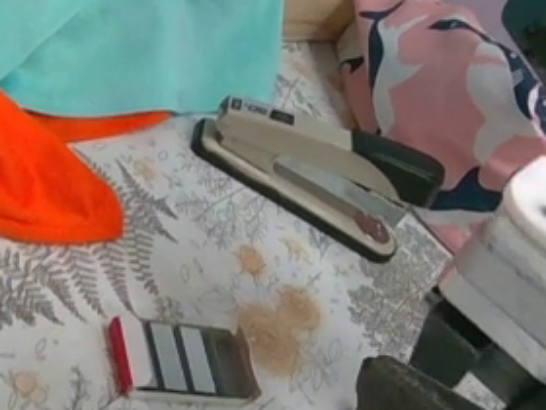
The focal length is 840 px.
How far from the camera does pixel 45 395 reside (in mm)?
341

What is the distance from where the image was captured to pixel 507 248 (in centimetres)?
22.0

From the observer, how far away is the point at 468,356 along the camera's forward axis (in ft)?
0.910

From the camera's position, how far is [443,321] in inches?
10.81

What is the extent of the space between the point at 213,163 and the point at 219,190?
0.022m

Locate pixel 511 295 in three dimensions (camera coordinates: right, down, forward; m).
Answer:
(0.059, 0.023, 0.224)

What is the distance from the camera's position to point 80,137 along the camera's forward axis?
46.8 centimetres

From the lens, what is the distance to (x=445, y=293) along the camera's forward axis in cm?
23.3

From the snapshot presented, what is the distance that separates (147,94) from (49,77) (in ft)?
0.224

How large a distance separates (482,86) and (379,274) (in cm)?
14.4

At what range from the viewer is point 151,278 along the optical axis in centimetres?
42.9

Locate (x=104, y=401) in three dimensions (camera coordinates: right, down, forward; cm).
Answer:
(-7.5, 8.6, 35.9)

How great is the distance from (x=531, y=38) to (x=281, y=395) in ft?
0.723

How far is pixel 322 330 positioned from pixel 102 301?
0.475 feet

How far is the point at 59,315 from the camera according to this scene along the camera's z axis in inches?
14.78

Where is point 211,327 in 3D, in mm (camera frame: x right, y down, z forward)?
(-33, 63, 434)

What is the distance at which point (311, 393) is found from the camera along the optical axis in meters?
0.447
